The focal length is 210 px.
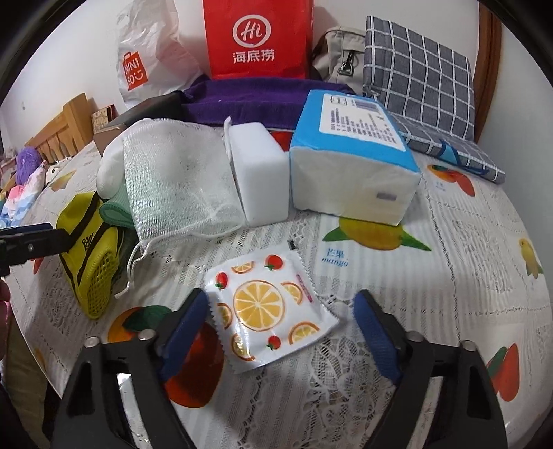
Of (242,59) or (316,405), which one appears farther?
(242,59)

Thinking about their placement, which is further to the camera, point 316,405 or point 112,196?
point 112,196

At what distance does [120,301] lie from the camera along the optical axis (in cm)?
11.2

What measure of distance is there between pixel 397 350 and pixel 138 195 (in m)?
0.163

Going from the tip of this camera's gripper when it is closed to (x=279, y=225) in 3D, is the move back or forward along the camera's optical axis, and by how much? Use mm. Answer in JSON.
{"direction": "forward", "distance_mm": 24}

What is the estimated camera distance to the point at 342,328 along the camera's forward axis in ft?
0.350

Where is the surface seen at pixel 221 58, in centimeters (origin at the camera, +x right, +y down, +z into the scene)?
(-13.8, -40.5, 35.0)

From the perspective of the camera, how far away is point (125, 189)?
11.6cm

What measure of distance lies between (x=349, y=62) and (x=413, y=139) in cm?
24.7

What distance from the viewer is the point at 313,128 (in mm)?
135

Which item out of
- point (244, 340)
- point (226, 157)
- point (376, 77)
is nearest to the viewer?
point (244, 340)

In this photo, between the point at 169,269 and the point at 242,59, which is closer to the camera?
the point at 169,269

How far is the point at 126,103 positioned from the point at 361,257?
26.74 inches

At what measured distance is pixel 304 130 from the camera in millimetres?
134

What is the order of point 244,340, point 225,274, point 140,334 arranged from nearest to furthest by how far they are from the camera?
1. point 140,334
2. point 244,340
3. point 225,274

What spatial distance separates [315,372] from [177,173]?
153mm

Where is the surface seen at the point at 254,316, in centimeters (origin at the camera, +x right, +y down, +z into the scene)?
(-1.4, 4.4, 11.0)

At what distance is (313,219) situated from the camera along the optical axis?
0.513ft

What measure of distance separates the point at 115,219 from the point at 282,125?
22.8 centimetres

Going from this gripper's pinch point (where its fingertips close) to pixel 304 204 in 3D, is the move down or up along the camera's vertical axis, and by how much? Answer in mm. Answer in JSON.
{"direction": "up", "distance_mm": 59}

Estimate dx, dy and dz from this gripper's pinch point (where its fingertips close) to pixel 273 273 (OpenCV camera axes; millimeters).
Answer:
(-6, -14, -2)

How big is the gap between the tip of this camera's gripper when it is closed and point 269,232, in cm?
4.4

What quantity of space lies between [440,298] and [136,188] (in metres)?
0.222

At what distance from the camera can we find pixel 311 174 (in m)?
0.134

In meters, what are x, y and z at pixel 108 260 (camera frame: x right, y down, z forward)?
(-0.110, 0.017, 0.102)

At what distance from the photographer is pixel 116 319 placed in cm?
10.3

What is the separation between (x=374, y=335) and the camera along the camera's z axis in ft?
0.263
